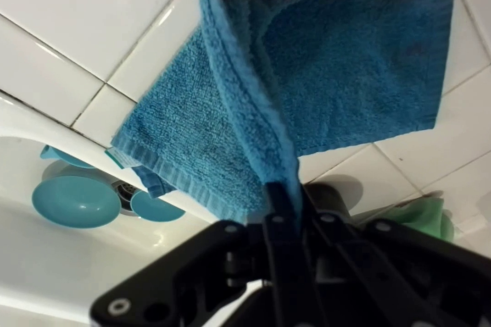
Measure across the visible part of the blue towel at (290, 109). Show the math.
Real size: about 26.4 cm
Opposite edges: (134, 109), (437, 109)
Apparent size = 437 - 134 = 303 px
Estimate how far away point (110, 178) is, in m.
0.576
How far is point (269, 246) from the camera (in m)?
0.103
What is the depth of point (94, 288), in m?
0.652
